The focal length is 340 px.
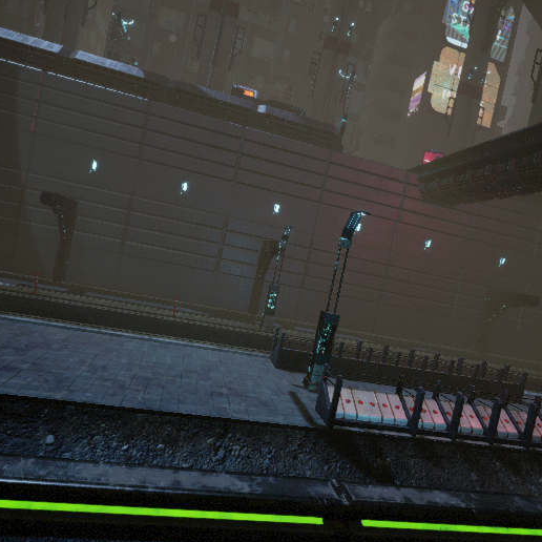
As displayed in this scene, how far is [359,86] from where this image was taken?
33256 millimetres

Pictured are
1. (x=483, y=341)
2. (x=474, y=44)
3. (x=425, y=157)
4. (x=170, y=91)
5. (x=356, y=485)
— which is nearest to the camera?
(x=356, y=485)

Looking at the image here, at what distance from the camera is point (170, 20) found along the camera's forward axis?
30.4m

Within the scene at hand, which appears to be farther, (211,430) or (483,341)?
(483,341)

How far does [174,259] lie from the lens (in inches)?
835

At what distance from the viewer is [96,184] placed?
65.8 ft

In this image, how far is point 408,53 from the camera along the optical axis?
3798cm

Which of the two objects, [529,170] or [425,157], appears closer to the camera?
[529,170]

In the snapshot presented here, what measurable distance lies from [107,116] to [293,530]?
72.3ft

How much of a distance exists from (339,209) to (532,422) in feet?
54.2

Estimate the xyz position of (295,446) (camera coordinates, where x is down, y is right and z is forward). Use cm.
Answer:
(410, 56, 794)

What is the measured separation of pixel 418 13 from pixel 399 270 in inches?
1298

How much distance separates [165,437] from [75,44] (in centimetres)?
2764

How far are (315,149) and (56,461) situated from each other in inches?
851

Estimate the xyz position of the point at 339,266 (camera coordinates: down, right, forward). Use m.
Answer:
(-0.35, 4.77, 23.75)

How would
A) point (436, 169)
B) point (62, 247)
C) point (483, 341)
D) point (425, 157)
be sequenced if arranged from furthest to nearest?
1. point (425, 157)
2. point (483, 341)
3. point (436, 169)
4. point (62, 247)

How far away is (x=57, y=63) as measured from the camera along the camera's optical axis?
19342mm

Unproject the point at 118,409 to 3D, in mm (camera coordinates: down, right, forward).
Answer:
(2987, -3319, 7174)

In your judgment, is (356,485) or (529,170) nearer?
(356,485)

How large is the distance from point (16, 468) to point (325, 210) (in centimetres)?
2109

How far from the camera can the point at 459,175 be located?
2086 centimetres

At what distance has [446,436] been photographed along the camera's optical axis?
30.4 ft

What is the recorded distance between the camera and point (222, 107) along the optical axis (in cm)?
2172
